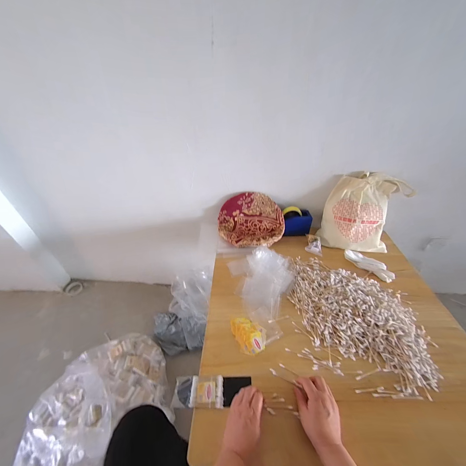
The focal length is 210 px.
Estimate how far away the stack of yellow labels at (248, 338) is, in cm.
61.2
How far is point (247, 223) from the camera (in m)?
0.857
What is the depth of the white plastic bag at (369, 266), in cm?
81.7
